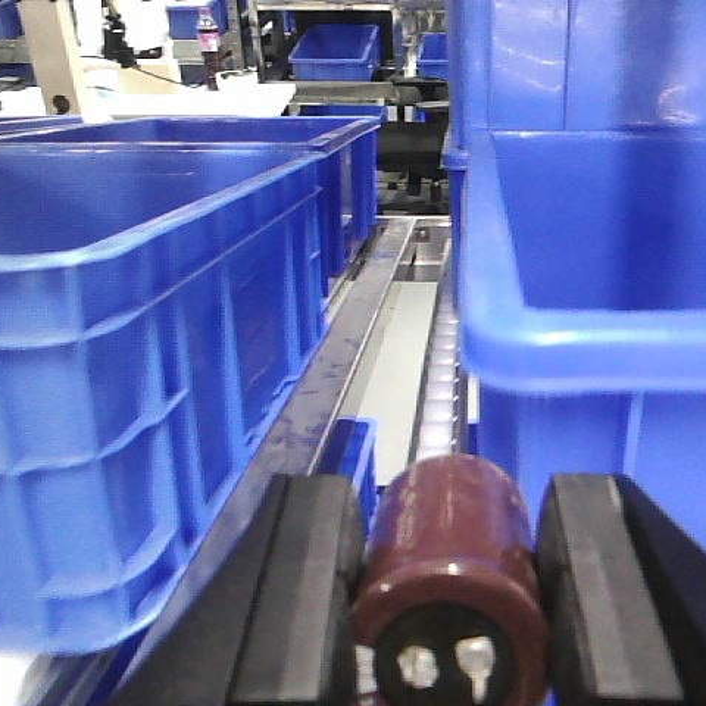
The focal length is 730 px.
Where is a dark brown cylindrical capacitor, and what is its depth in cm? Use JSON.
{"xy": [450, 581], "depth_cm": 9.0}
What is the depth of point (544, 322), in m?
0.181
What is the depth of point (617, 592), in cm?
8.5
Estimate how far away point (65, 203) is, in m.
0.647
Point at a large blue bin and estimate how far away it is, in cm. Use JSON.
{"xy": [692, 302], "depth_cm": 64.2}
